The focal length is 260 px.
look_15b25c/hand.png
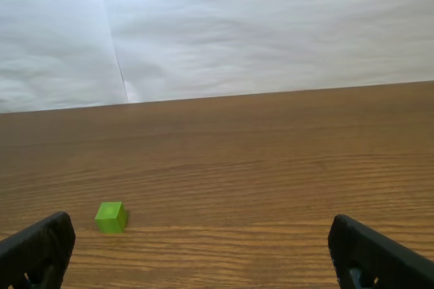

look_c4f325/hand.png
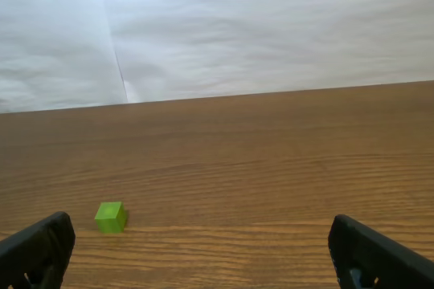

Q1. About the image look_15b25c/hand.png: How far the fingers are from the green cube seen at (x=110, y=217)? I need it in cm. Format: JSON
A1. {"value_cm": 23.8}

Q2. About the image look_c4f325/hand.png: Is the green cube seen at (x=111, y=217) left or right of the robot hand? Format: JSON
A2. {"value": "left"}

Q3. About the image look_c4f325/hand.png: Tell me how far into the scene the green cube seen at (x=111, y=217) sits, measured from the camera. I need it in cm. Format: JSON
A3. {"value_cm": 30.4}

